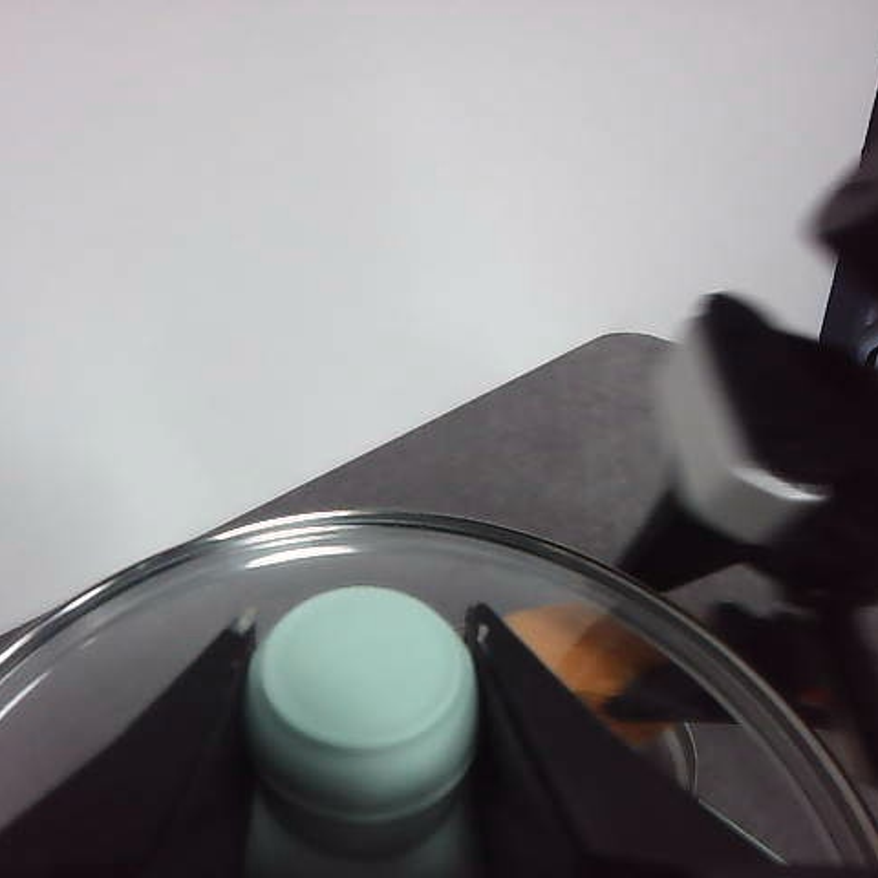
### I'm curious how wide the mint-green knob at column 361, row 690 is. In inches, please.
1.1 inches

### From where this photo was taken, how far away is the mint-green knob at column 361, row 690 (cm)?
9.7 centimeters

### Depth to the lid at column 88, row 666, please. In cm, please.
15.5 centimeters

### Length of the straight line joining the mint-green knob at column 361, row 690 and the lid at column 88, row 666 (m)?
0.078 meters

